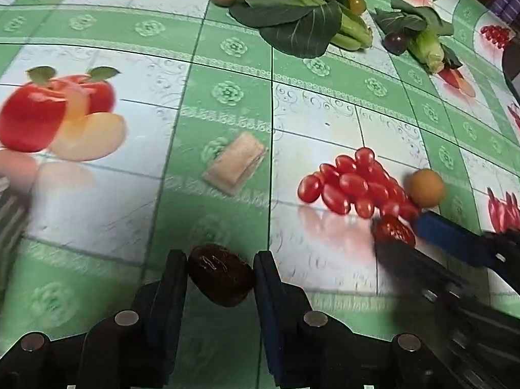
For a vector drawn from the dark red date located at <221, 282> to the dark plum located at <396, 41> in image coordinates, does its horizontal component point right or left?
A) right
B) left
A)
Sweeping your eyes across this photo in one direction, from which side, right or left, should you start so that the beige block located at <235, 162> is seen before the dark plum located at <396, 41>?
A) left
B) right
A)
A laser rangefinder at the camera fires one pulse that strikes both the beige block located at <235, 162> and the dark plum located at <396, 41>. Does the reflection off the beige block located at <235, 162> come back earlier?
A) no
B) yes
B)
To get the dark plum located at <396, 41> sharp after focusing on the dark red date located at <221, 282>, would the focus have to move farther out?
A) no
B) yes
B)
